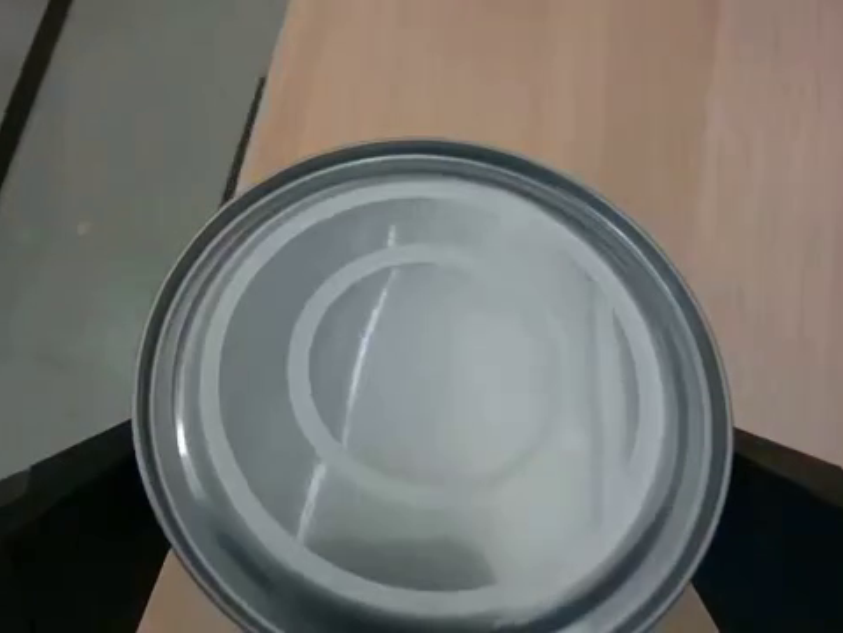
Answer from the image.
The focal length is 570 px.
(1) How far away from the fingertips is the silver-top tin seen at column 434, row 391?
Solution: approximately 2.8 centimetres
